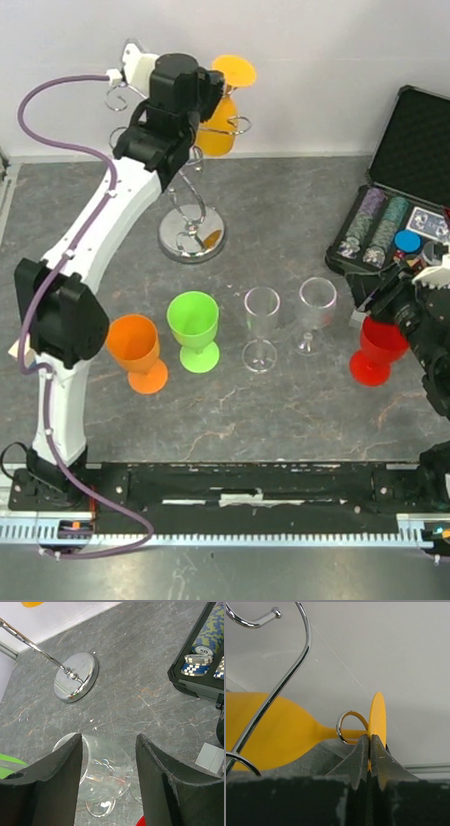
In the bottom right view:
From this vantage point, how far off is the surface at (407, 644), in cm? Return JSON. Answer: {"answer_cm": 29.8}
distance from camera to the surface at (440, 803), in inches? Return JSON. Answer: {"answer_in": 1.1}
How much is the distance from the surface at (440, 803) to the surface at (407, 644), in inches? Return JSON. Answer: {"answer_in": 12.2}
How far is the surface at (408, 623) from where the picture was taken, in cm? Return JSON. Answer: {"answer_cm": 27.0}
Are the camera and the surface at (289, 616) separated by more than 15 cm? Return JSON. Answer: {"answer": true}
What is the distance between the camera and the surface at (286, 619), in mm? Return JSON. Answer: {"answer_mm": 308}
